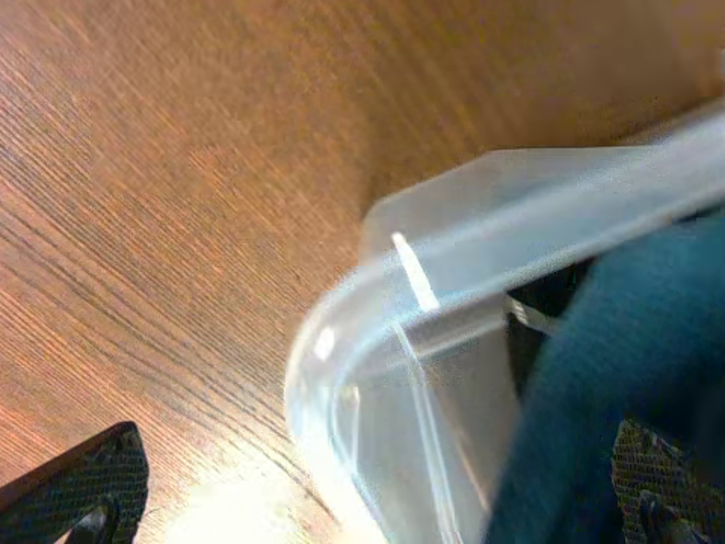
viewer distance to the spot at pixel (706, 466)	69 mm.
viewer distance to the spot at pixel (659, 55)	201 mm.
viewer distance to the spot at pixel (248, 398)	241 mm.
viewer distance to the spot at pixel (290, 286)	224 mm.
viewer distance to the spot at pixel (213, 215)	212 mm.
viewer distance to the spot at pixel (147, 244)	214 mm.
